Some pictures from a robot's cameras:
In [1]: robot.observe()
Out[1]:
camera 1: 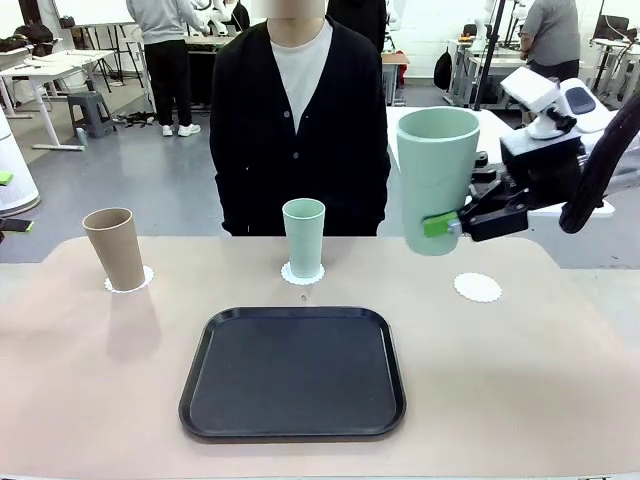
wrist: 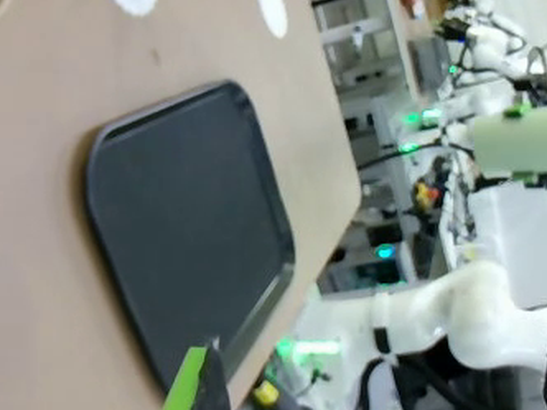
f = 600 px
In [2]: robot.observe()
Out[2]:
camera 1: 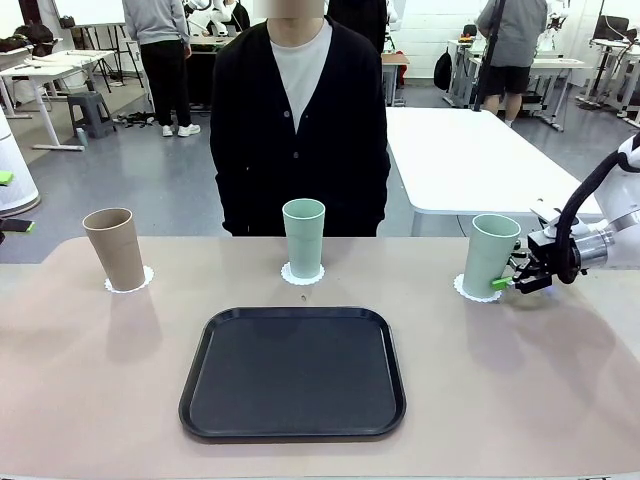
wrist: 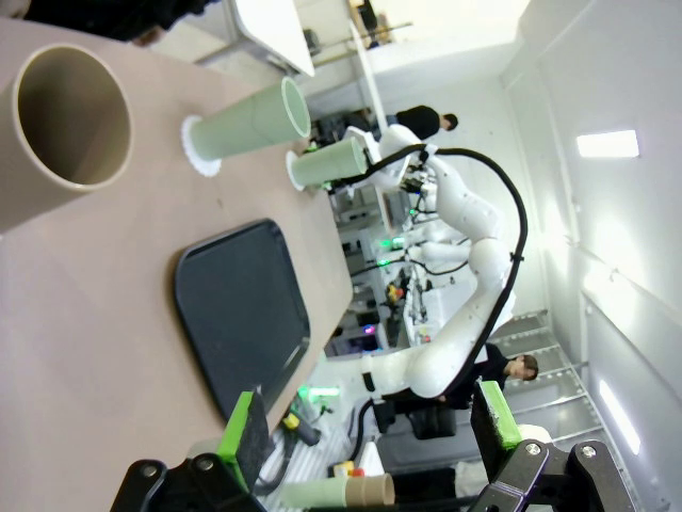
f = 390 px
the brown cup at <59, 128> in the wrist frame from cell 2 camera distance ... 200mm.
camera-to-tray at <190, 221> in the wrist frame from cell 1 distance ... 585mm.
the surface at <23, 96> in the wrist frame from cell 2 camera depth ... 157mm.
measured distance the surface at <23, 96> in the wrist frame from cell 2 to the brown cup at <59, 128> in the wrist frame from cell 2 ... 43mm.
